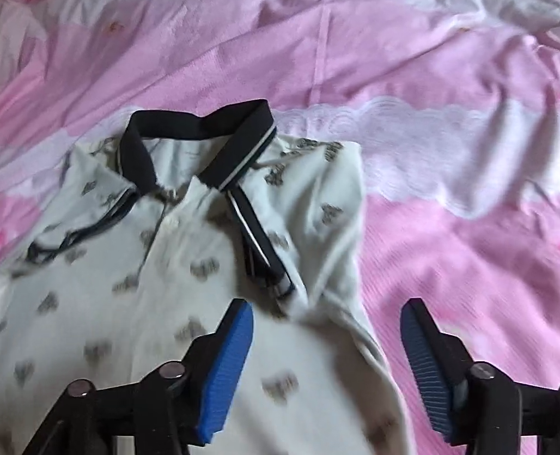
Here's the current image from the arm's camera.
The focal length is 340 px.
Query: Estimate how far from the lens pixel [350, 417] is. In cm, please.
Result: 17.2
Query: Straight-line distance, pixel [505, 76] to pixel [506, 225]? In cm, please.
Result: 22.3
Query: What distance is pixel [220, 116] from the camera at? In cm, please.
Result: 33.5
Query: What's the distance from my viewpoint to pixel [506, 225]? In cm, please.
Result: 25.9
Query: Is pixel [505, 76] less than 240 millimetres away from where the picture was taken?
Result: no
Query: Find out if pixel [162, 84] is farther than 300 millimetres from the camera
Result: yes
